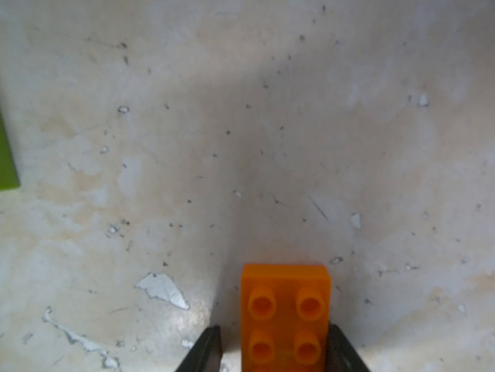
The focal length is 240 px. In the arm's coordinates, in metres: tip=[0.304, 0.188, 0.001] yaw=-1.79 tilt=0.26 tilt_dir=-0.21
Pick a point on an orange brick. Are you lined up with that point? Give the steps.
Orange brick: pixel (285, 309)
Spot straight below the gripper: (263, 340)
Gap right in the image ~ 0.007 m
Gap up in the image ~ 0.023 m
Image right, in the arm's axes = (cos(yaw), sin(yaw)) = (cos(-1.79), sin(-1.79)) = (-0.217, -0.976)
Image up, in the arm's axes = (-sin(yaw), cos(yaw)) = (0.976, -0.217)
Move = gap right * image right + gap up * image up = 0.007 * (-0.217, -0.976) + 0.023 * (0.976, -0.217) = (0.021, -0.012) m
Target = tip + move = (0.304, 0.188) + (0.021, -0.012) = (0.325, 0.176) m
Length of the move = sqrt(0.021**2 + (-0.012)**2) = 0.024 m
Lined up (within 0.02 m)? 0.024 >= 0.02, so no
